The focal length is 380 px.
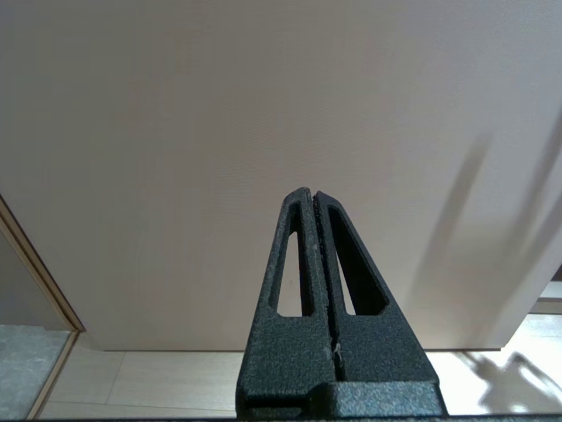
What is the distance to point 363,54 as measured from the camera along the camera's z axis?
45.7cm

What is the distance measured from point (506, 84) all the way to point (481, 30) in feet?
0.265

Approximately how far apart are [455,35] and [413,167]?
0.180 meters

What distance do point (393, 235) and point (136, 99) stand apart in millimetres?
441

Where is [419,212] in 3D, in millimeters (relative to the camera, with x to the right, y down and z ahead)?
(218, 3, 607)

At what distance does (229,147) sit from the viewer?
0.537 meters

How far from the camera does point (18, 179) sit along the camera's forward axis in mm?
575

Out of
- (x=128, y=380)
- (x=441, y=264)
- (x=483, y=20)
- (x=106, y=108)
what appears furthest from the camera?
(x=128, y=380)

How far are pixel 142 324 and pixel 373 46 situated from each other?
0.694 metres

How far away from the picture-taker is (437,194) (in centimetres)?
58.5

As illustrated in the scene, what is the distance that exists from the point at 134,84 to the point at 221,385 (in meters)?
0.635

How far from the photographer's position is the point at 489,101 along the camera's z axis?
0.492 metres

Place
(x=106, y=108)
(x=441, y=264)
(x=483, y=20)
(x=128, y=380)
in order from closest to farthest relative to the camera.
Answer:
(x=483, y=20), (x=106, y=108), (x=441, y=264), (x=128, y=380)

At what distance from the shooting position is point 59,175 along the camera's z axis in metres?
0.569

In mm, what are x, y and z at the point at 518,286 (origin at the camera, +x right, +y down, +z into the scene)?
(450, 144, 723)

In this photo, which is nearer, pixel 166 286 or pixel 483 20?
pixel 483 20

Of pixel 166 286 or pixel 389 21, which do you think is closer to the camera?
pixel 389 21

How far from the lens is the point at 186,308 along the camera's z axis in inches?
30.32

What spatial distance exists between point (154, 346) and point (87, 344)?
0.168 m

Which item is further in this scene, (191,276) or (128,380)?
(128,380)

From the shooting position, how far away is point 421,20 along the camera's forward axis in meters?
0.433

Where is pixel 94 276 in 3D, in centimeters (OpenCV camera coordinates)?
(-35.2, 12.4, 71.3)

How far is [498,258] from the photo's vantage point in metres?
0.674
